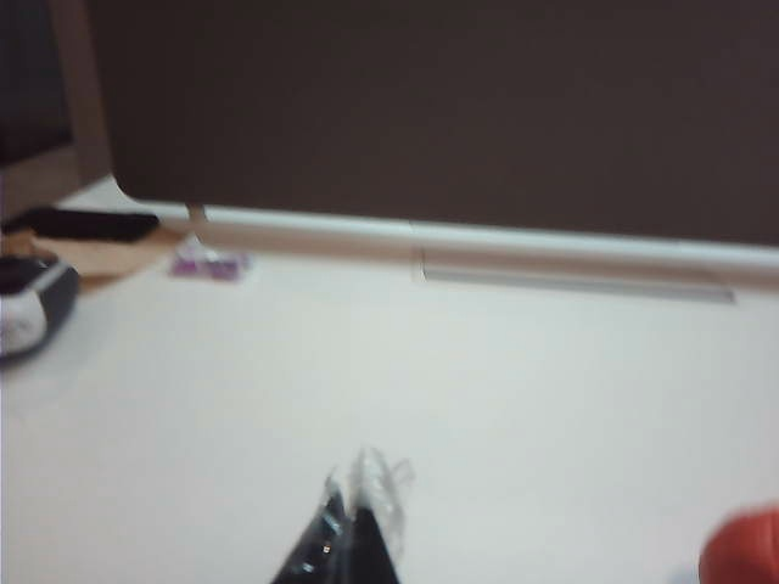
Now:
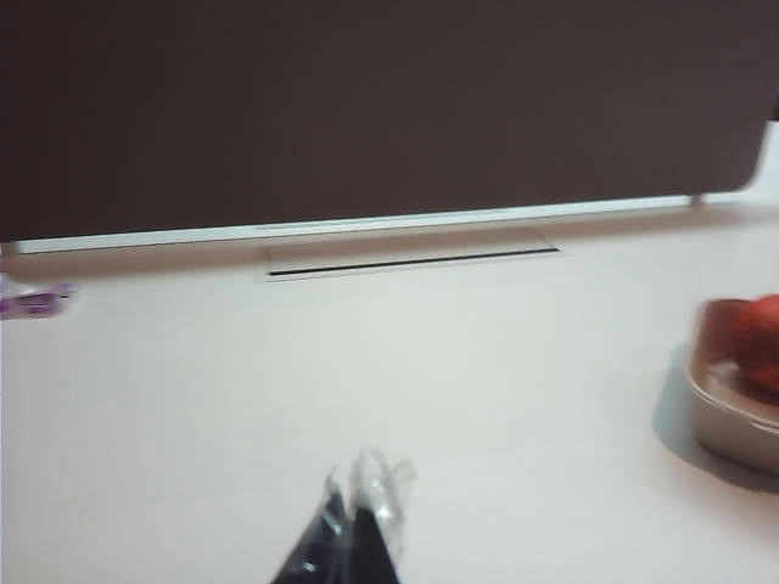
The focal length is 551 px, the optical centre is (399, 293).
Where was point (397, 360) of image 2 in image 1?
[551, 388]
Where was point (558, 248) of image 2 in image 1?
[737, 298]
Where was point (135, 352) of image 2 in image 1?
[301, 329]
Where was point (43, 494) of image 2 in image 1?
[217, 448]
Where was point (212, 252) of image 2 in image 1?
[372, 245]
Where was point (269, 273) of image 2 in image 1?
[422, 273]
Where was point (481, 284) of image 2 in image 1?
[645, 322]
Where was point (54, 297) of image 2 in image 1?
[236, 266]
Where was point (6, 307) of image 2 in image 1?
[195, 269]
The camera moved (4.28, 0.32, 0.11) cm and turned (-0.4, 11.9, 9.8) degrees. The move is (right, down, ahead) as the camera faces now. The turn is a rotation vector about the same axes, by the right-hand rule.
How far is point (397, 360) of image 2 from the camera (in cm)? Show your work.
In image 1: (551, 388)
Lens distortion: small
Without the rotation = (551, 388) rotated by (0.4, -11.9, -9.8) degrees = (446, 364)
Shift in x = 446 − 397 = 49 px
Pixels from centre = 446 − 399 = 47 px
Depth = (focal length × move right − pixels from centre × move ahead) ÷ shift = (551 × 4.28 − 47 × 0.11) ÷ 49 = (2358.28 − 5.17) ÷ 49 = 2353.11 ÷ 49 = 48.0 cm
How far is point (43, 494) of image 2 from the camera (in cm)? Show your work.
In image 1: (217, 448)
Lens distortion: small
Without the rotation = (217, 448) rotated by (0.4, -11.9, -9.8) degrees = (113, 500)
Shift in x = 113 − 43 = 70 px
Pixels from centre = 113 − 399 = -286 px
Depth = (focal length × move right − pixels from centre × move ahead) ÷ shift = (551 × 4.28 − (-286) × 0.11) ÷ 70 = (2358.28 − (-31.46)) ÷ 70 = 2389.74 ÷ 70 = 34.1 cm
